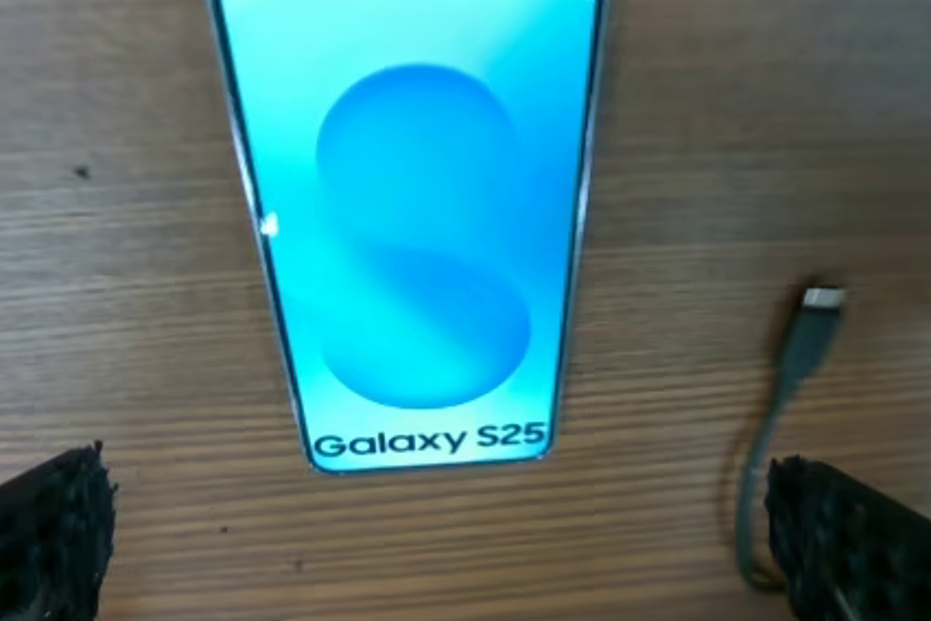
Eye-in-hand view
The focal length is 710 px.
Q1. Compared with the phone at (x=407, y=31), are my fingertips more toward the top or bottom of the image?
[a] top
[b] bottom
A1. [b]

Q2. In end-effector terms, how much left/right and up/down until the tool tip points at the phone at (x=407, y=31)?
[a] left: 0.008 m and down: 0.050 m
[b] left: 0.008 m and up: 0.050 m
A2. [b]

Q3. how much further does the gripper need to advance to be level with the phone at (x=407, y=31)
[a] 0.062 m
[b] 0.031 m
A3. [a]

